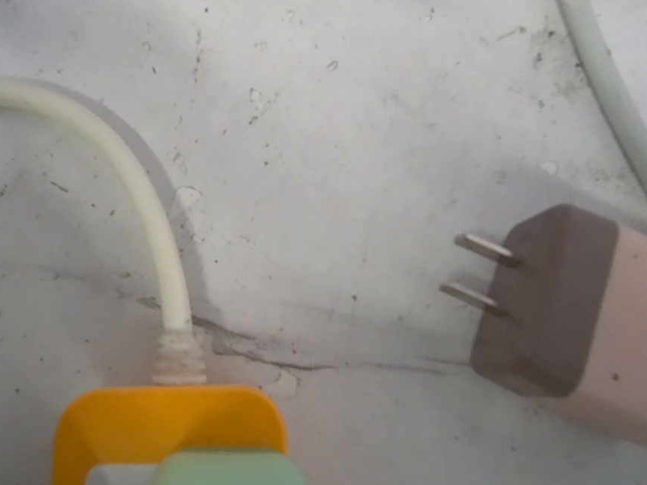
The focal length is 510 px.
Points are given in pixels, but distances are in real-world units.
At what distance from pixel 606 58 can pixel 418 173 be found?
0.07 m

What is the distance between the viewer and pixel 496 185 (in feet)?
0.53

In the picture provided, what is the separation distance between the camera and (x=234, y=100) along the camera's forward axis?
0.15 m

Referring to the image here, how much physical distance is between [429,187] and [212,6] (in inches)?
3.36

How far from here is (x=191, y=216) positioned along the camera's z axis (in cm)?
14.2

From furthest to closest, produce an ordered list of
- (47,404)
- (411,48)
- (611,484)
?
(411,48), (611,484), (47,404)

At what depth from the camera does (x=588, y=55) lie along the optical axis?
0.17 m

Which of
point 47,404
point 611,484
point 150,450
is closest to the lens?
point 150,450

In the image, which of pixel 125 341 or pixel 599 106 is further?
pixel 599 106

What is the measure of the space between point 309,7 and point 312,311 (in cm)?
9.0

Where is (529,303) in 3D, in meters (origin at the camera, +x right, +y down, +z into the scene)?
(0.046, 0.013, 0.129)

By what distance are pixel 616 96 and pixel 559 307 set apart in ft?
0.26

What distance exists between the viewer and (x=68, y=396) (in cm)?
12.5

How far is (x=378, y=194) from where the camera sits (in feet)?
0.50

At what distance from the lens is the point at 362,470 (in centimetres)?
13.5

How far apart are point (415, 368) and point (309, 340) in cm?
2.9

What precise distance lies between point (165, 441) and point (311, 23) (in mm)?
124

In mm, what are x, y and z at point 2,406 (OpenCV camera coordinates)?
(-85, 41, 121)

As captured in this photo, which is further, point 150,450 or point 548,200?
point 548,200

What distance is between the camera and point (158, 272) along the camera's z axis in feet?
0.45

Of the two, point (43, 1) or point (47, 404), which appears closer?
point (47, 404)

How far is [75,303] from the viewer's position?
0.13 m

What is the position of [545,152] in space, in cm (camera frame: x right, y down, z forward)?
(6.2, -2.5, 16.5)
